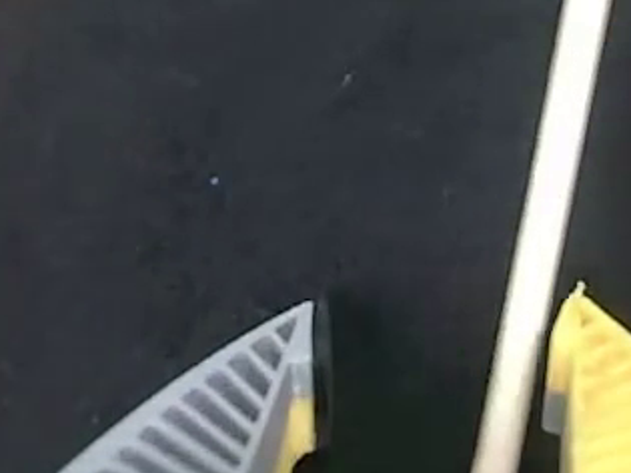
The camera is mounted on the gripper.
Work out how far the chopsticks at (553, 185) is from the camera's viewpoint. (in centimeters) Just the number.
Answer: 13.3
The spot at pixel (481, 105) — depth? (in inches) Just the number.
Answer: 5.2
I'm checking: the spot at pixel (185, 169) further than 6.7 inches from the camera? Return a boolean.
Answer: False
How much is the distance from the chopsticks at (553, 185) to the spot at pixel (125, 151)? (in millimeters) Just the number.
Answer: 62
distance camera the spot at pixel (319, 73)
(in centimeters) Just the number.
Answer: 12.8
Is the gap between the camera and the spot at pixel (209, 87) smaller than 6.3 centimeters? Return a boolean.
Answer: False
